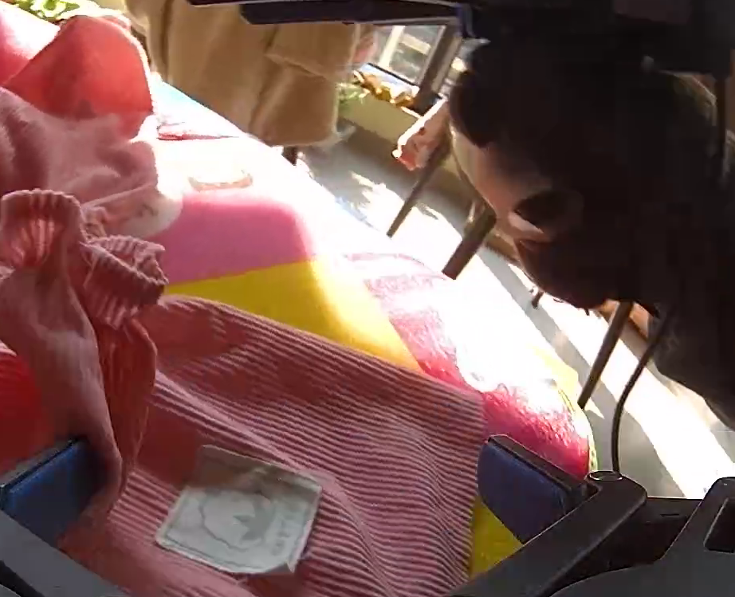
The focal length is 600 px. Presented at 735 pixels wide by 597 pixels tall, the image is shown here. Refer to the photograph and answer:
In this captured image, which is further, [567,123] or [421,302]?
[421,302]

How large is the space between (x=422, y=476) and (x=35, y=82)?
1.083ft

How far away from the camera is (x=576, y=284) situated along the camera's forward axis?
0.736 ft

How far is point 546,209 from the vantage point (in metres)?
0.205

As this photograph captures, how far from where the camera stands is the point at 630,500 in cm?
9.0

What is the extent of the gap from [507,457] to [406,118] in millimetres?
1810

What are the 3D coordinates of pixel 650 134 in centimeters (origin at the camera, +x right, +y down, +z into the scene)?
(10.6, -5.9, 19.8)

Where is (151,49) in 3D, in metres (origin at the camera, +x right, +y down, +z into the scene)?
(-0.344, -0.411, 0.872)

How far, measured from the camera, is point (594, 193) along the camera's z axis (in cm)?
20.4

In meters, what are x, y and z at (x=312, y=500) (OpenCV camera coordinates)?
(-0.020, 0.077, 0.219)

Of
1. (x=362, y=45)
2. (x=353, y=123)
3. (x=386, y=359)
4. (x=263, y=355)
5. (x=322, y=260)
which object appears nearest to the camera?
(x=263, y=355)

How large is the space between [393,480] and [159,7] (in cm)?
84.3

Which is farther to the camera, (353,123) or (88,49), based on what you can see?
(353,123)

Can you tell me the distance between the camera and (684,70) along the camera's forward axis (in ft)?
0.595

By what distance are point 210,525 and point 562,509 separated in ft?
0.463

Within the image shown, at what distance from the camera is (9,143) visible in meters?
0.283

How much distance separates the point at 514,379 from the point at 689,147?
180 millimetres

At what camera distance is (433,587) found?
214 mm

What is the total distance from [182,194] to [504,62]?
0.222 metres

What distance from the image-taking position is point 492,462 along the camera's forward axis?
134mm

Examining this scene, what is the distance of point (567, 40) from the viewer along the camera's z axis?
186 mm

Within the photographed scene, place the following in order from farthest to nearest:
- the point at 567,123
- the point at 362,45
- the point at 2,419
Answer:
the point at 362,45
the point at 567,123
the point at 2,419

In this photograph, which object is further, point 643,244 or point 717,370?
point 717,370
